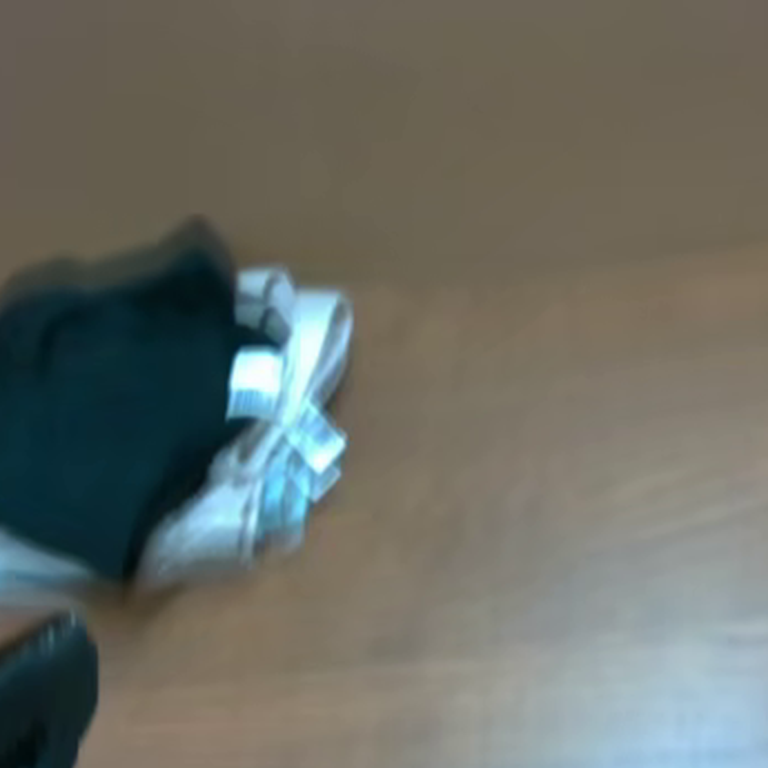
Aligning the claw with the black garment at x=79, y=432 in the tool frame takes 23 cm to the left and 14 cm down.
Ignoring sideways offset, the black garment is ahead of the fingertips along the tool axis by 33 cm.
